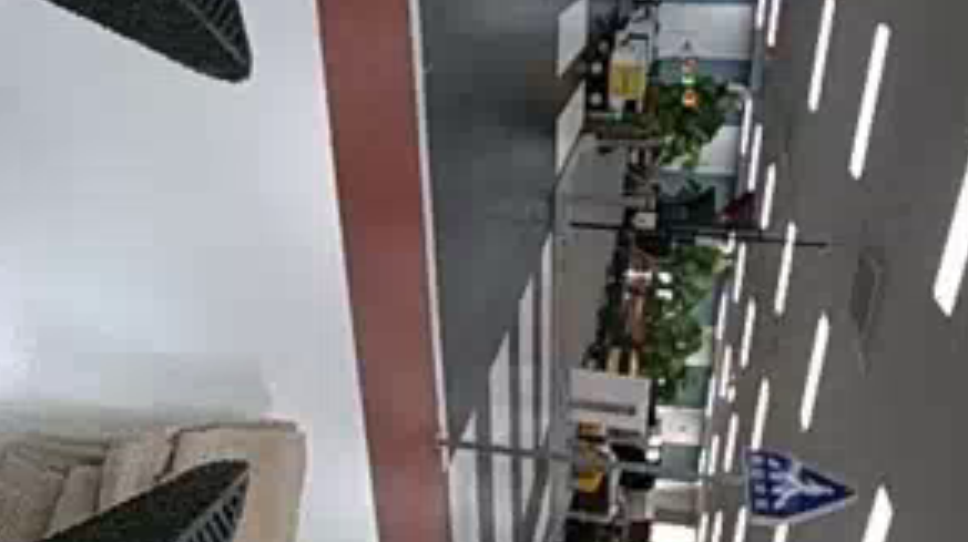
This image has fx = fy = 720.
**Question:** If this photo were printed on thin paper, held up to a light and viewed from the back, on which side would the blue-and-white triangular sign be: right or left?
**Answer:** Left.

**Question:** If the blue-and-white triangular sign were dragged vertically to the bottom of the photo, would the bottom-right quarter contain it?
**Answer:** Yes.

